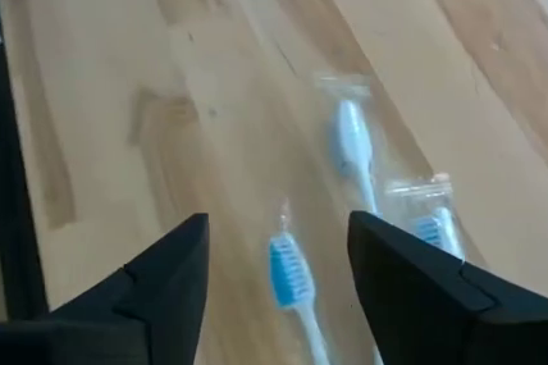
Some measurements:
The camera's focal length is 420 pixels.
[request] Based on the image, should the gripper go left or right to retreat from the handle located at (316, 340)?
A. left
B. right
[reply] A
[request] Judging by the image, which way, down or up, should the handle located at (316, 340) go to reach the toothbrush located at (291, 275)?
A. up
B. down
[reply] A
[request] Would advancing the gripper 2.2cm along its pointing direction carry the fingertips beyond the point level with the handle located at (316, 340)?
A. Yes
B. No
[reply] B
